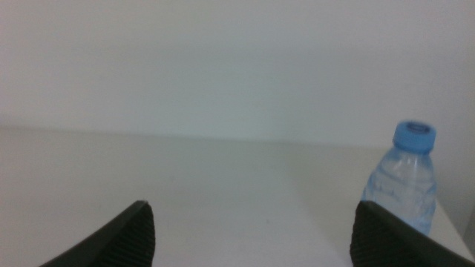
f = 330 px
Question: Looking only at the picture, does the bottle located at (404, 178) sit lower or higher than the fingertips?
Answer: In the picture, the bottle located at (404, 178) appears higher than the fingertips.

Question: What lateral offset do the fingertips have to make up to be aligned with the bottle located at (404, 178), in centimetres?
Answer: My estimate is 13.7 centimetres right.

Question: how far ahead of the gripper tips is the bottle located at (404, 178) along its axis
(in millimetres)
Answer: Approx. 160 millimetres.

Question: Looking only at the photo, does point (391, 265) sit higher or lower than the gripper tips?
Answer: Point (391, 265) is lower in the photo.

